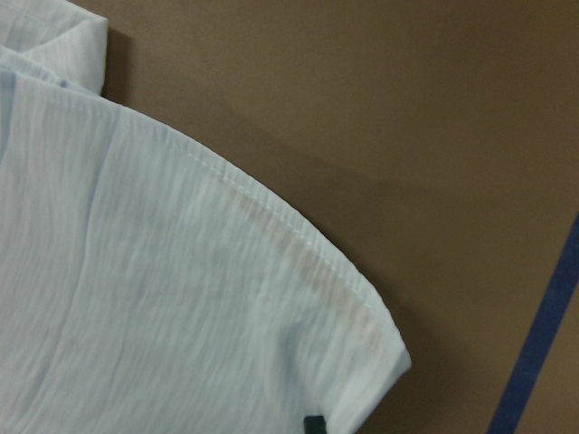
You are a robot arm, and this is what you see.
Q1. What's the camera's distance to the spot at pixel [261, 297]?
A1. Roughly 7 in.

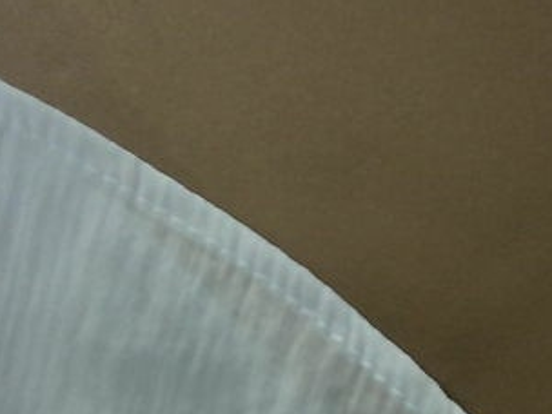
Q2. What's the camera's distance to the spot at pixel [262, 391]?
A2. Roughly 6 in.

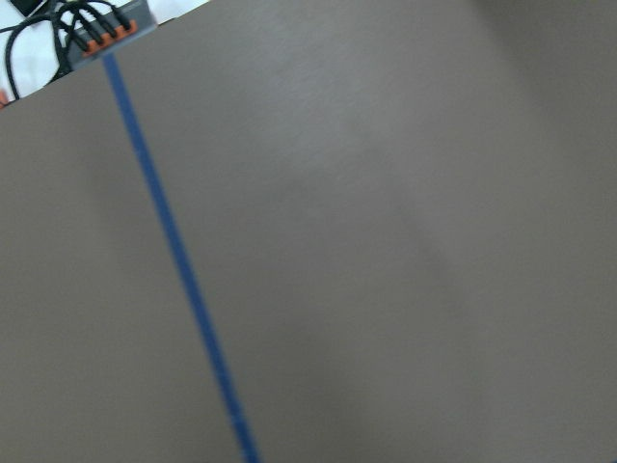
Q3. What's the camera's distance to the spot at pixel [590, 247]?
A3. Roughly 11 in.

